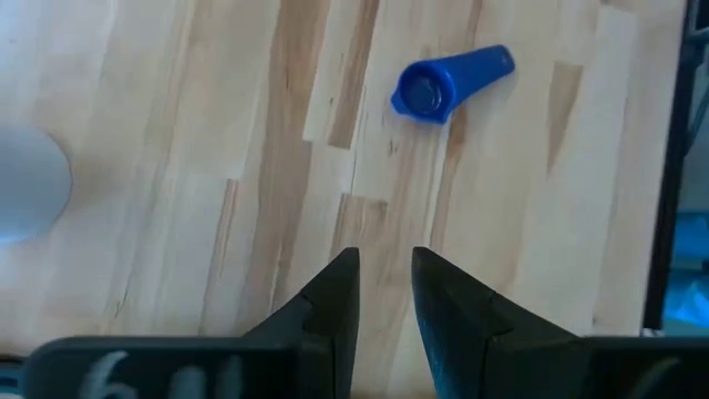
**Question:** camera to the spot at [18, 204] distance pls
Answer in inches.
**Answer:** Maybe 9.8 in.

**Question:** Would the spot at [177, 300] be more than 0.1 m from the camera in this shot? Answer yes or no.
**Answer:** Yes

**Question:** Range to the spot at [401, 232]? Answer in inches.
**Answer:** Estimated at 12.9 in.

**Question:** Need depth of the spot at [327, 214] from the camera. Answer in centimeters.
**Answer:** 32.2 cm.

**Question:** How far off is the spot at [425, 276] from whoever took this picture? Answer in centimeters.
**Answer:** About 9.1 cm.

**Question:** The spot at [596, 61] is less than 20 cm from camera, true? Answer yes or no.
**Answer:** No

